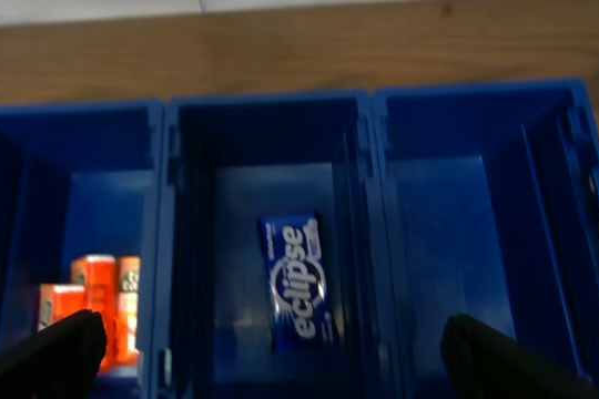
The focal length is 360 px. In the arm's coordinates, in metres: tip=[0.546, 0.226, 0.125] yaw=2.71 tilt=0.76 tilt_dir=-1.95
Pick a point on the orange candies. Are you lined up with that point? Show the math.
Orange candies: pixel (101, 299)
Where the gripper would land if it went straight down: (286, 308)
Error right in the image ≈ -0.102 m
Error up in the image ≈ 0.001 m
Image right, in the arm's axes = (cos(yaw), sin(yaw)) = (cos(2.71), sin(2.71)) = (-0.908, 0.418)
Image up, in the arm's axes = (-sin(yaw), cos(yaw)) = (-0.418, -0.908)
Move = error right * image right + error up * image up = -0.102 * (-0.908, 0.418) + 0.001 * (-0.418, -0.908) = (0.092, -0.044) m
New position = tip + move = (0.546, 0.226) + (0.092, -0.044) = (0.638, 0.182) m
Distance to move = sqrt(0.092^2 + (-0.044)^2) = 0.102 m
Lined up (within 0.02 m)? 0.102 >= 0.02, so no
